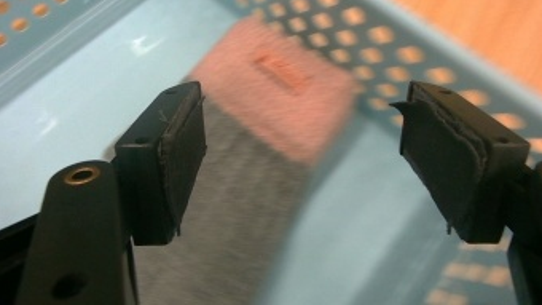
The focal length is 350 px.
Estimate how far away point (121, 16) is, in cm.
24.1
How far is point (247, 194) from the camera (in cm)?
15.3
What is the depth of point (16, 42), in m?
0.216
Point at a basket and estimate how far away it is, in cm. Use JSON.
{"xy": [357, 24], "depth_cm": 16.6}
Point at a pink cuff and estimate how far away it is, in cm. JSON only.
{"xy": [278, 90], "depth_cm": 16.4}
